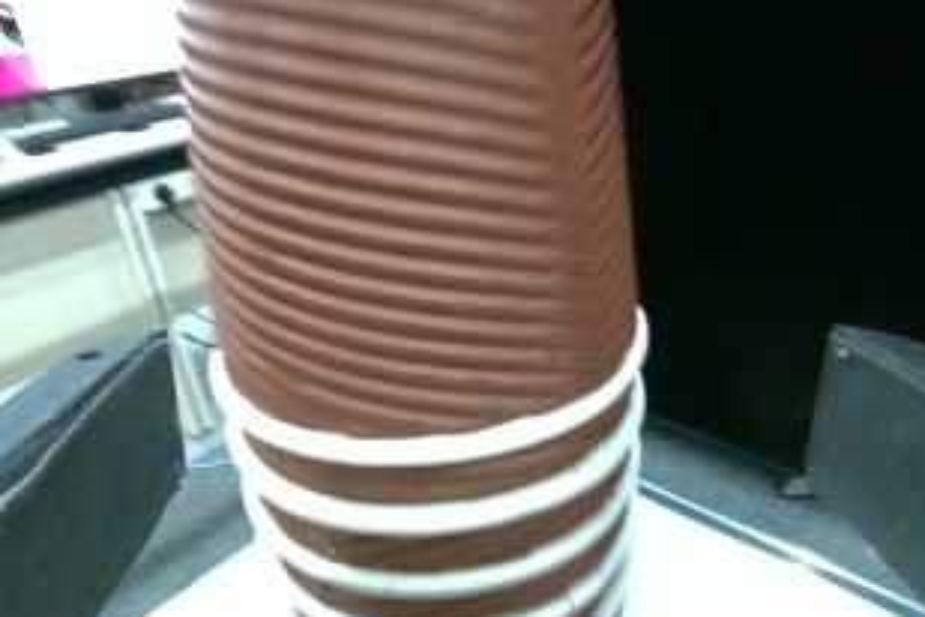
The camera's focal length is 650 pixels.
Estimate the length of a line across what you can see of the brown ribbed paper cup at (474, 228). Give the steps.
Actual size ≈ 6.7 cm
Opposite edges: (208, 254), (625, 214)
Apparent size = √((625 − 208)² + (254 − 214)²) = 419 px
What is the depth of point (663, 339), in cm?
113.0
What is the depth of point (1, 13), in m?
1.39
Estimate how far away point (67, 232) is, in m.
1.29
